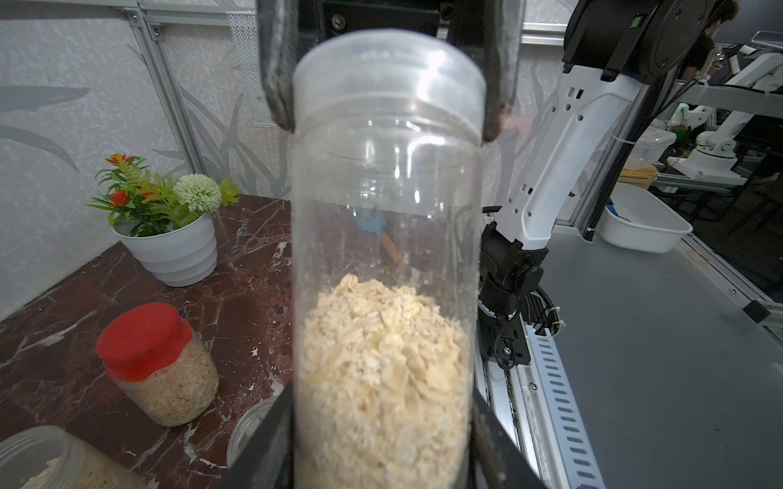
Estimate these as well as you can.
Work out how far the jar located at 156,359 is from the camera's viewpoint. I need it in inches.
10.4 in from the camera.
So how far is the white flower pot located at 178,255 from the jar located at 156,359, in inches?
Roughly 8.9 in.
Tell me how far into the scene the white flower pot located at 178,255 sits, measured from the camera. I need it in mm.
Close to 440 mm.
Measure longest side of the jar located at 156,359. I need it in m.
Around 0.136 m, longest side.
